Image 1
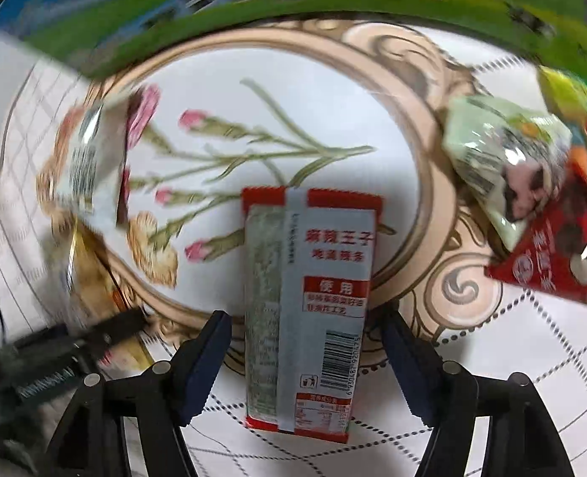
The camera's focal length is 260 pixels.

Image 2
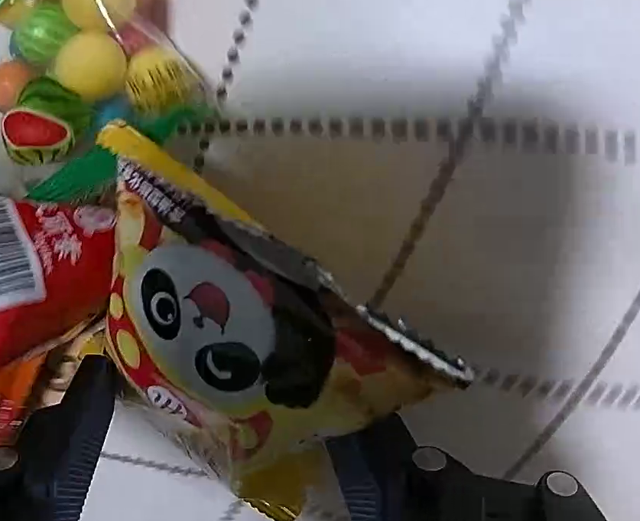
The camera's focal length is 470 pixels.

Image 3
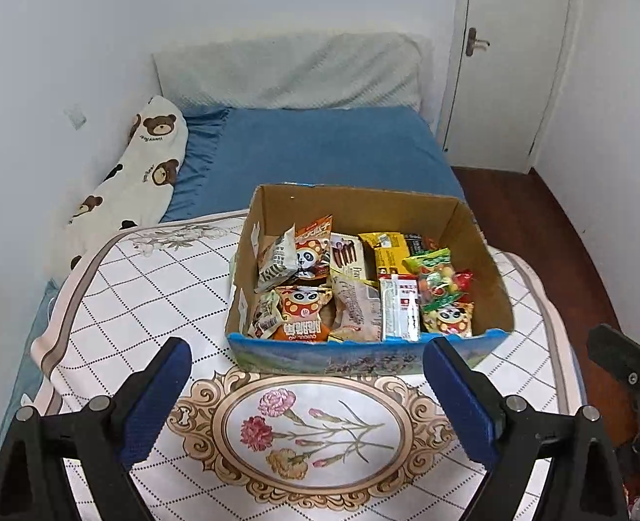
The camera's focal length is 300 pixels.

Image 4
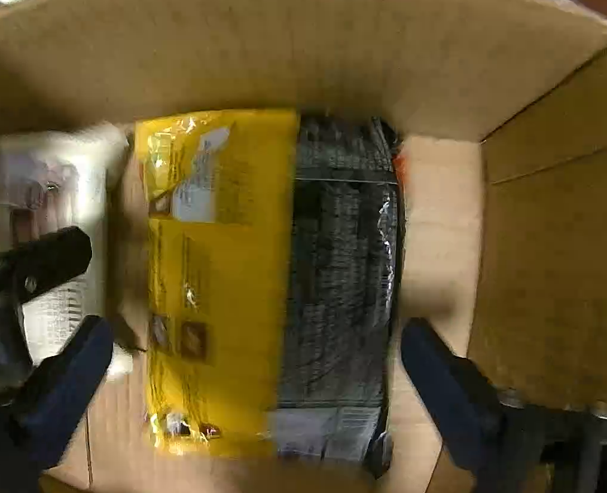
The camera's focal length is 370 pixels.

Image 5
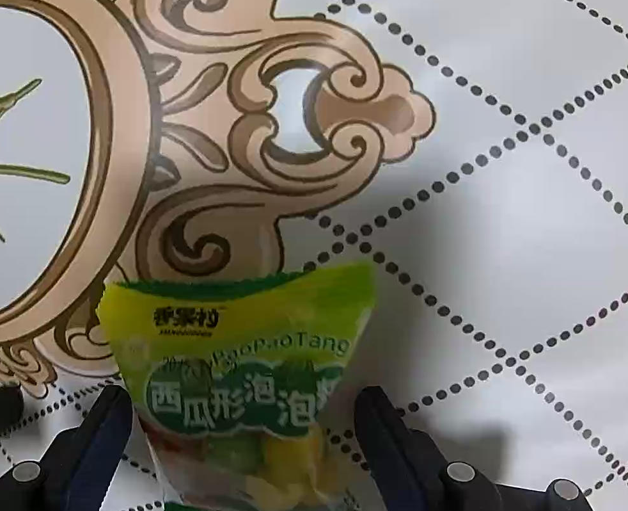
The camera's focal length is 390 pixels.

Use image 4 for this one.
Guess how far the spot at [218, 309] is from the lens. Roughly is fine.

~5 inches

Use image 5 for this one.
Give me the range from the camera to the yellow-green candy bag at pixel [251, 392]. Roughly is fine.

~4 inches

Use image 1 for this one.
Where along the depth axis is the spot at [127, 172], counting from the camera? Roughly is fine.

~5 inches

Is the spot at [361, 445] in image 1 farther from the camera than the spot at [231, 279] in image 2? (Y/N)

Y

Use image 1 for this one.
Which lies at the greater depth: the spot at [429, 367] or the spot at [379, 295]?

The spot at [379, 295]

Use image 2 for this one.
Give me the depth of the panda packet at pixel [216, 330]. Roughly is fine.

~3 inches

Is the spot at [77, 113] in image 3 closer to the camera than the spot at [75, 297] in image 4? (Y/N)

N

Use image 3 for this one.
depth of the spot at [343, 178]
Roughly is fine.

~45 inches

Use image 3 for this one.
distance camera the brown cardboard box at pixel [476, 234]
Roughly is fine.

~16 inches

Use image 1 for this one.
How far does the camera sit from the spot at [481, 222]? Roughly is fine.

~3 inches

